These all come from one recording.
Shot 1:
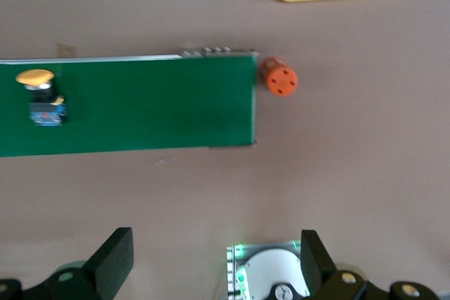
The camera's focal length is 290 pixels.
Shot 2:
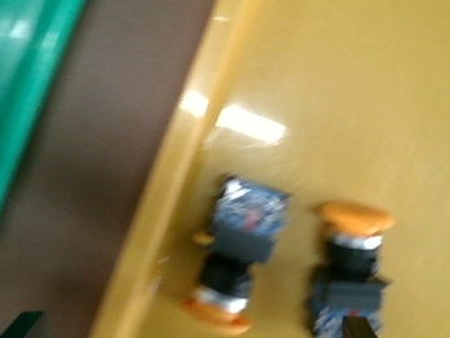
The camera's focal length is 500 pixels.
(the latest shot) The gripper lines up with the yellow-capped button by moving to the right.
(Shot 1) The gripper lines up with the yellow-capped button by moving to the left.
